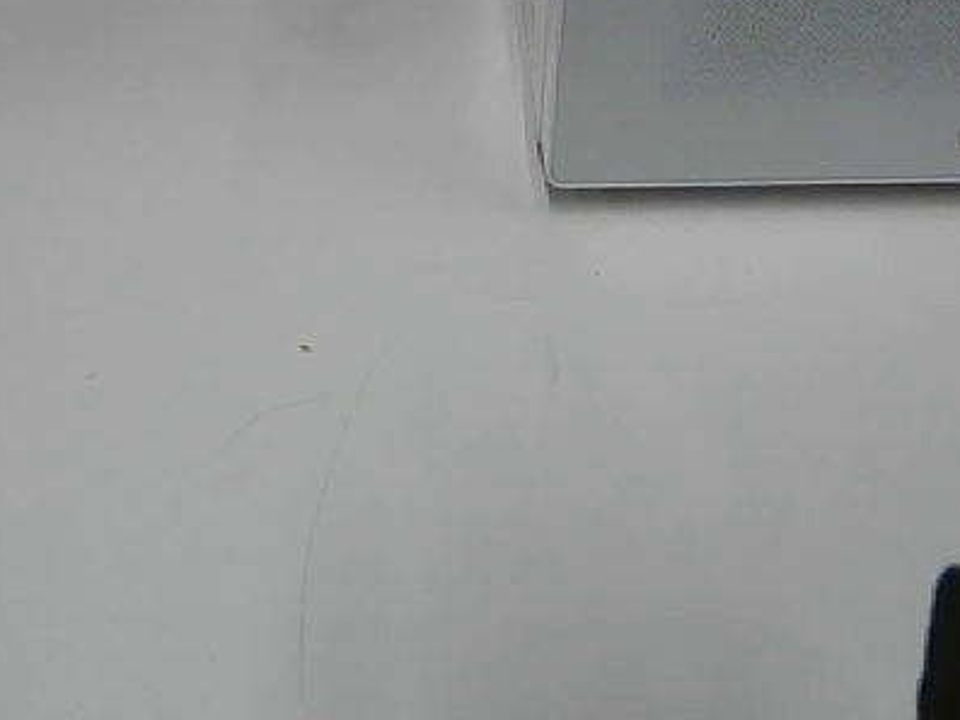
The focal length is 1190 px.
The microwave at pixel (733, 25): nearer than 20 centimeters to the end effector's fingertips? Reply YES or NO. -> NO
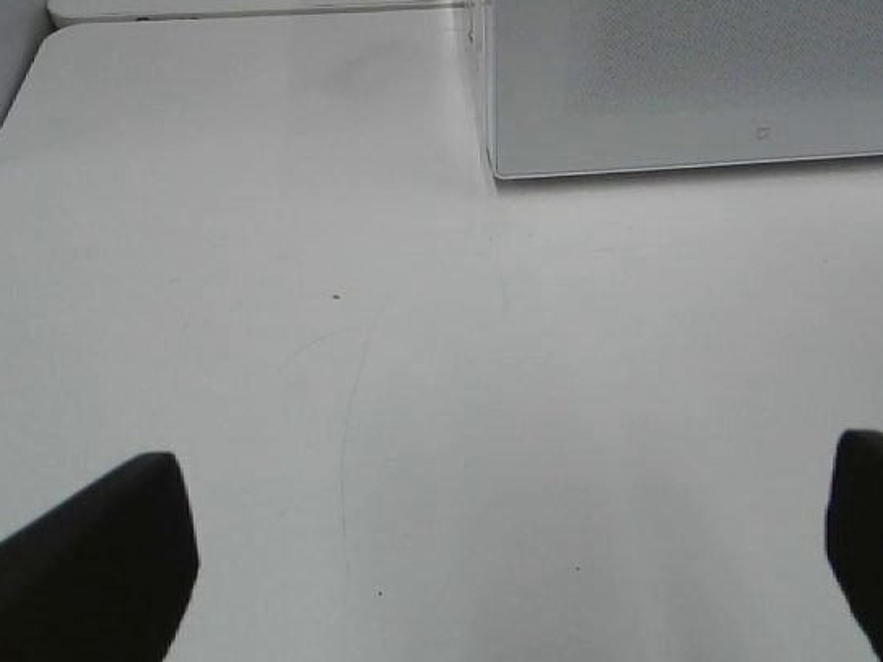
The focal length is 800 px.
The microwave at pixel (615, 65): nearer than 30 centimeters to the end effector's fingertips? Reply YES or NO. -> NO
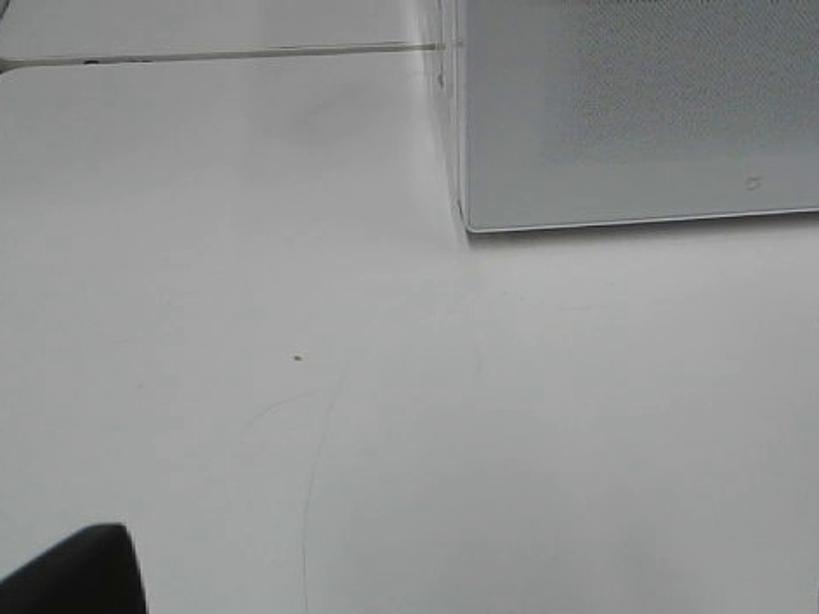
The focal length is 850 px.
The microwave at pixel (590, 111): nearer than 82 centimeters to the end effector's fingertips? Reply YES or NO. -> YES
